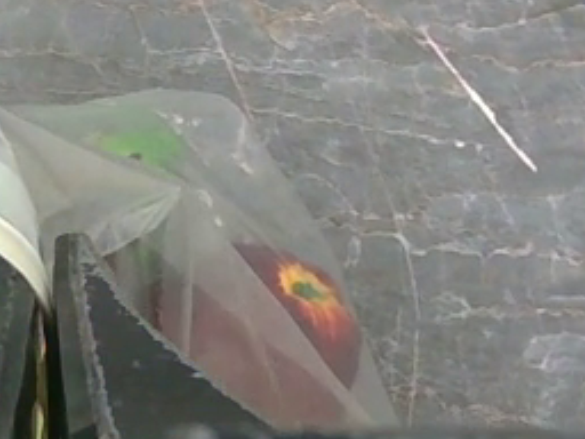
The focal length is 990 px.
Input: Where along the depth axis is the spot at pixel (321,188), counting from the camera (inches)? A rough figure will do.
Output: 15 inches or so.
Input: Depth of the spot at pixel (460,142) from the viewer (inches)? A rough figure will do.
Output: Estimated at 15 inches.
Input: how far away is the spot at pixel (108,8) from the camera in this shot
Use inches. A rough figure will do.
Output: The camera is 15 inches from the spot at pixel (108,8).
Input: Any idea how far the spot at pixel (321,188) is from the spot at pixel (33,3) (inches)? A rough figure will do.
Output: Straight line: 5 inches.
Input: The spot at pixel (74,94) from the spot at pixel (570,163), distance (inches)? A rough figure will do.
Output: Estimated: 7 inches.
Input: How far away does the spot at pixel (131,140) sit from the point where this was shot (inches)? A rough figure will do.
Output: 14 inches from the camera.
